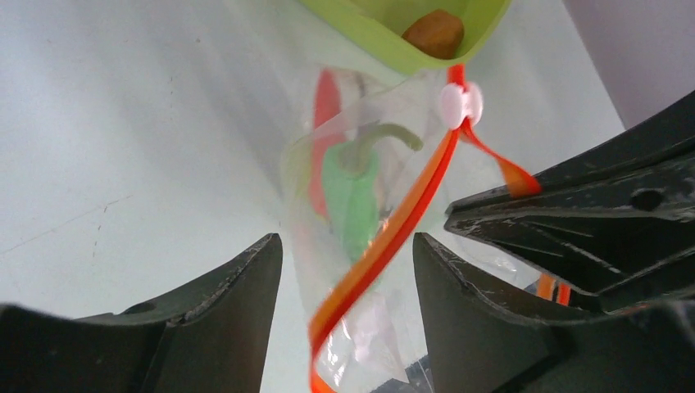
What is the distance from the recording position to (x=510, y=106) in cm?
52.1

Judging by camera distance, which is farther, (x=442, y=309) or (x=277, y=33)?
(x=277, y=33)

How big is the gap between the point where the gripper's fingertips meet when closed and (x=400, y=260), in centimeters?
30.2

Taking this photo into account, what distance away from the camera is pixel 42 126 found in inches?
13.77

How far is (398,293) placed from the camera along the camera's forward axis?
429 mm

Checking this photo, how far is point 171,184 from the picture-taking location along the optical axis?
0.38 m

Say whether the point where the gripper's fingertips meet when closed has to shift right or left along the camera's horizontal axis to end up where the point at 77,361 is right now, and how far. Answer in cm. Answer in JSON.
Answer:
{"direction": "left", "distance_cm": 3.1}

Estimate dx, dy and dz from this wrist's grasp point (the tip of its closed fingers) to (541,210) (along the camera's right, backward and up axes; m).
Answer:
(0.084, -0.002, 0.013)

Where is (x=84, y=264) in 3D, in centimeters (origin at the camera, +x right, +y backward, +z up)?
(-26.1, -34.2, -6.6)

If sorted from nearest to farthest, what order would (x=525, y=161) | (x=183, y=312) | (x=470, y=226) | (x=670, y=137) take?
1. (x=183, y=312)
2. (x=670, y=137)
3. (x=470, y=226)
4. (x=525, y=161)

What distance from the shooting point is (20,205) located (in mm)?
335

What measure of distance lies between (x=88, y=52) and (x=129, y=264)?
0.753ft

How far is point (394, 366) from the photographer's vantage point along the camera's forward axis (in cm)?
41.4

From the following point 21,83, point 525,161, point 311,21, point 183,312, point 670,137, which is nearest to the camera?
point 183,312

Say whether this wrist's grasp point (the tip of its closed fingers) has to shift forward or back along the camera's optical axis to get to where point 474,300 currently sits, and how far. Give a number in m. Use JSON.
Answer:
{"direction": "back", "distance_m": 0.070}

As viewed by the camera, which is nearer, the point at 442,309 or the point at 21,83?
the point at 442,309

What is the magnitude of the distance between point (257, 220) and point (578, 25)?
616 mm

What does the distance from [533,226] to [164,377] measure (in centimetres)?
15.6

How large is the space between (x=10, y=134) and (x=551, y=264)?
0.47 meters

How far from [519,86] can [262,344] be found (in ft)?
1.80

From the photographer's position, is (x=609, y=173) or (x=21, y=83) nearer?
(x=609, y=173)

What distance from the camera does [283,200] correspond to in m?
0.41

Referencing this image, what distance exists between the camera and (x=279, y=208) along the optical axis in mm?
404

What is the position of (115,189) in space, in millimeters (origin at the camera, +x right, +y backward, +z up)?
(-241, -360, 8)

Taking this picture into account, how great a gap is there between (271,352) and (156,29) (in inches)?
15.09

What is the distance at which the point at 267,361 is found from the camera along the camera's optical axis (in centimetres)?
37.6

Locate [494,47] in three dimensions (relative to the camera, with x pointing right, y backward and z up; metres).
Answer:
(0.219, -0.530, 0.226)
